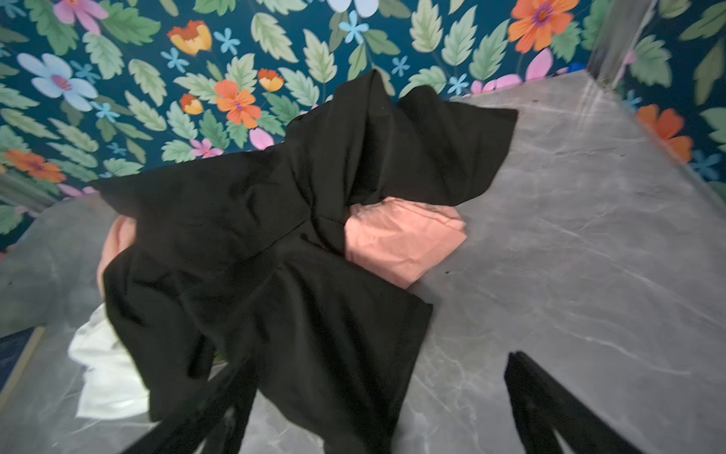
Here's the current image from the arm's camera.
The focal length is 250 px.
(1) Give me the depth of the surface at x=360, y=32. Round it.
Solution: Roughly 37 cm from the viewpoint.
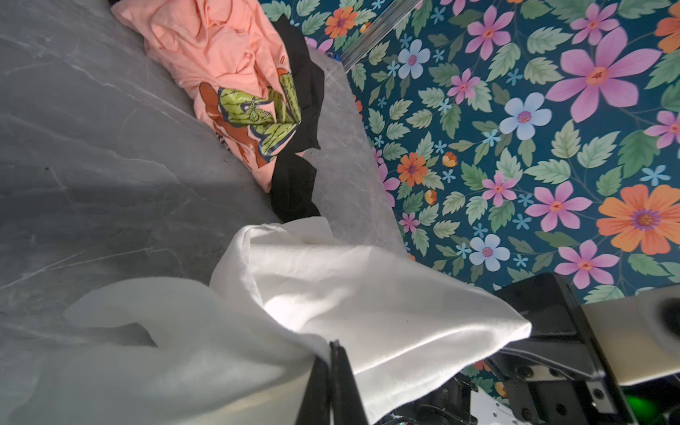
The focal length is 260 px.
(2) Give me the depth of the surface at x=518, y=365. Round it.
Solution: Roughly 20 cm from the viewpoint.
